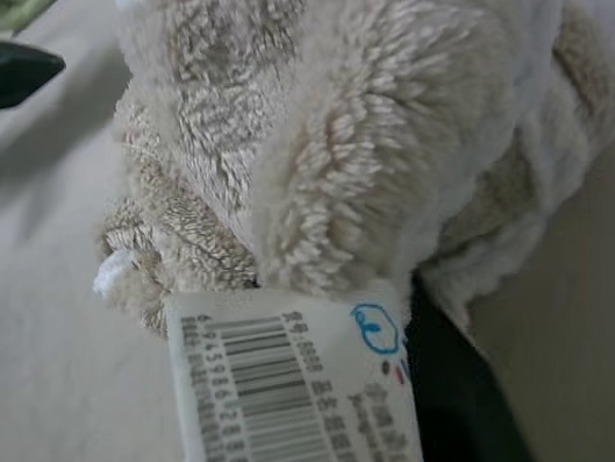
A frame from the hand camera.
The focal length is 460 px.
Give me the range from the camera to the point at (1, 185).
24.4cm.
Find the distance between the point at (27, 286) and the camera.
18.9cm.
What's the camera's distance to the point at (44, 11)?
36.9cm.
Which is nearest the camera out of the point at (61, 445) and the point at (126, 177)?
The point at (126, 177).
